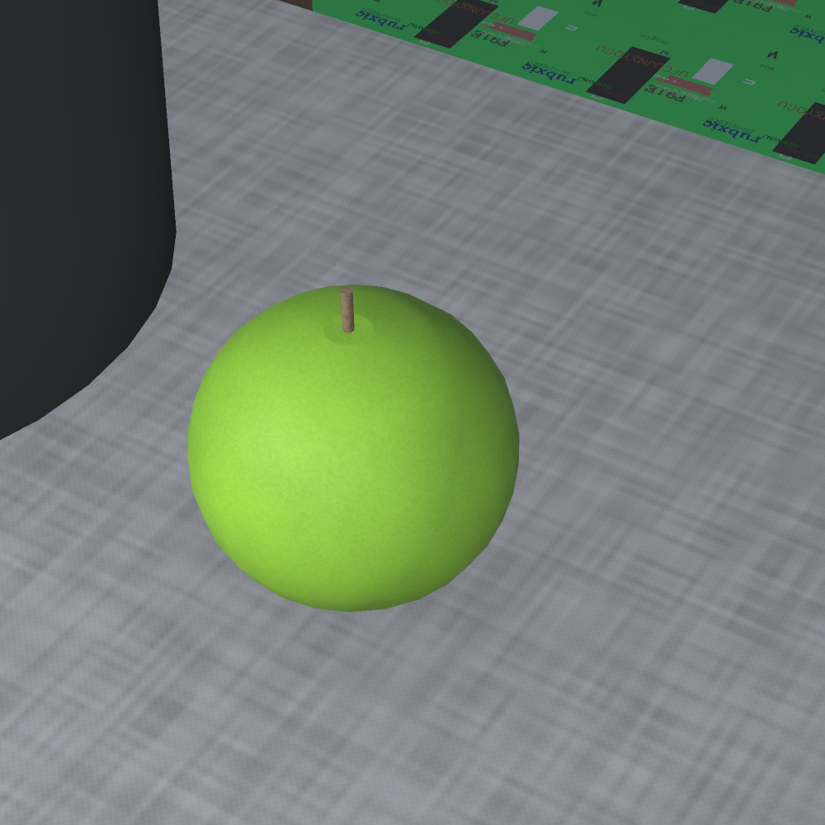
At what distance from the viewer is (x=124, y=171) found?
49.2 cm

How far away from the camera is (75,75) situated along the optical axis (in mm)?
457

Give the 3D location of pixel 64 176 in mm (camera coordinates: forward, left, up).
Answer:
(467, 80, 54)

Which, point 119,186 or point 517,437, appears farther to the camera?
point 119,186

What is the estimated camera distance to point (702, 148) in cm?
58.4

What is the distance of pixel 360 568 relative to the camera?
0.415 meters

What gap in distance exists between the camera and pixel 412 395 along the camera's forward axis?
16.15 inches

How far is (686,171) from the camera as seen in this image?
575mm

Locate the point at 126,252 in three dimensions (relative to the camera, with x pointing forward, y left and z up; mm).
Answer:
(505, 71, 40)

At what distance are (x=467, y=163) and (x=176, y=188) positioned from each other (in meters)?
0.083

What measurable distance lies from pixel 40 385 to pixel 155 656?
8.7 centimetres

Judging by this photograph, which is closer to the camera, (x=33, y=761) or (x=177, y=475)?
(x=33, y=761)

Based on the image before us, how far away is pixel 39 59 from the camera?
17.46 inches

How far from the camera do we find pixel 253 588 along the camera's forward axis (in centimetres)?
45.5

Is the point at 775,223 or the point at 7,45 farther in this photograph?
the point at 775,223

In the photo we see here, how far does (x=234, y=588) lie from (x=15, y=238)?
0.094 meters

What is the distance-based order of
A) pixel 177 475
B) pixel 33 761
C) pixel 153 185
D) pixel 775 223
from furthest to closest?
pixel 775 223
pixel 153 185
pixel 177 475
pixel 33 761

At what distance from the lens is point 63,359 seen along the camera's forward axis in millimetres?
496

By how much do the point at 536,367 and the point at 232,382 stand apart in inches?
4.52

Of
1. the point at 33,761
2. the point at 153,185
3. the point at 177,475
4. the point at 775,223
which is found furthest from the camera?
the point at 775,223

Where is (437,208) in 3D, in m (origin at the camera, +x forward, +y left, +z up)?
(0.563, -0.007, 0.057)

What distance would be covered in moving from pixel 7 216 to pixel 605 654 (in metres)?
0.166

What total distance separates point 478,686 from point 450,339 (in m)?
0.074
